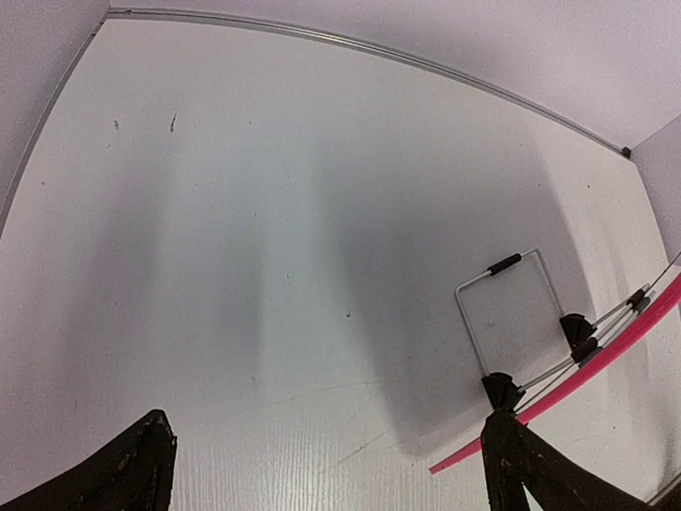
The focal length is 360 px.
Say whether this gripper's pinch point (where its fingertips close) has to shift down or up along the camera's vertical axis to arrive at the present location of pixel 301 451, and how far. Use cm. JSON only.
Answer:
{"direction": "down", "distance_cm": 11.4}

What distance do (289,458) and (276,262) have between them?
0.554 ft

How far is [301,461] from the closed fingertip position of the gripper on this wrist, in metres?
0.208

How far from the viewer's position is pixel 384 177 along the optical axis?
15.31 inches

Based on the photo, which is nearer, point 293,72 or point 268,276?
point 268,276

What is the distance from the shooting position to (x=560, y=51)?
1.574ft

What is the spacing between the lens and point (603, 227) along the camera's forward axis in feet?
1.640

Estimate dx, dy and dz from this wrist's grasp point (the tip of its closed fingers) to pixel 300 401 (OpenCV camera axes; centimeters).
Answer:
(-2.6, 7.4, 18.6)

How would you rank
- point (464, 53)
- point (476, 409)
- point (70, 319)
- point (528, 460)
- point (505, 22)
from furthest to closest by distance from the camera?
1. point (464, 53)
2. point (505, 22)
3. point (476, 409)
4. point (70, 319)
5. point (528, 460)

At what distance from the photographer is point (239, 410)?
0.866ft

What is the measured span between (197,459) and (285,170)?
0.276 meters

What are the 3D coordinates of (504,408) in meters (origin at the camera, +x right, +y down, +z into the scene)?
(0.175, 0.160, 0.313)

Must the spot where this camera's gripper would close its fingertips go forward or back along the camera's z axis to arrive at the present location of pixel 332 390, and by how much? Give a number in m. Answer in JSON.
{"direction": "forward", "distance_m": 0.197}

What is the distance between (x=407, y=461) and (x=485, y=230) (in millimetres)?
271

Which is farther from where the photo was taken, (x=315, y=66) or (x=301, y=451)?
(x=315, y=66)

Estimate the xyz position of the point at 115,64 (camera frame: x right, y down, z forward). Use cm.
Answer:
(-26.3, -22.5, 34.8)

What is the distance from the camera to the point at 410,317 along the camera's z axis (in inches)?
13.22

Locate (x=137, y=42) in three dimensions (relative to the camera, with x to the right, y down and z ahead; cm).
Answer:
(-25.0, -26.7, 37.0)

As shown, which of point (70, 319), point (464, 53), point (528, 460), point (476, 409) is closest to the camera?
point (528, 460)

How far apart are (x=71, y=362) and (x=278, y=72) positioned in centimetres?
38.3

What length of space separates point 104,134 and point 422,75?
43.3 centimetres

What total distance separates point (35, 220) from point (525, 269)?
21.24 inches

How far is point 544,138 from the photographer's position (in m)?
0.530

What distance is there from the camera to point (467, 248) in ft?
1.268

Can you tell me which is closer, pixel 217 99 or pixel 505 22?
pixel 217 99

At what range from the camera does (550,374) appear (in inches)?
14.17

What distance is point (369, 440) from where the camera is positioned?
282 millimetres
